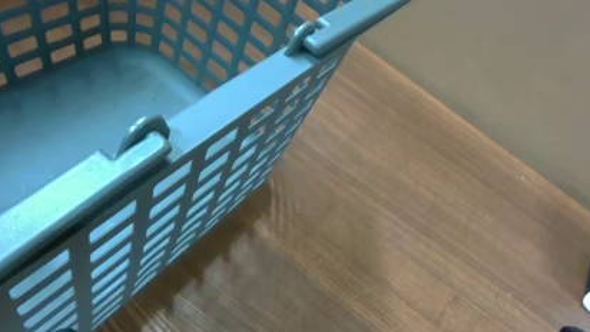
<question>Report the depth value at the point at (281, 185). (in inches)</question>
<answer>Around 20 inches</answer>
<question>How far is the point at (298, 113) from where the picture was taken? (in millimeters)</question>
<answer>Around 362 millimeters</answer>
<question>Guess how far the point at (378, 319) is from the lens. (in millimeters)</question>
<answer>Around 455 millimeters</answer>
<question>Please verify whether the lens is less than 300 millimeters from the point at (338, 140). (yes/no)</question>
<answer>No</answer>
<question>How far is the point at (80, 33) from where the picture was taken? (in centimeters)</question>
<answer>Around 47 centimeters</answer>
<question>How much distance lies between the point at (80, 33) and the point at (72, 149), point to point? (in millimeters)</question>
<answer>Around 119 millimeters</answer>
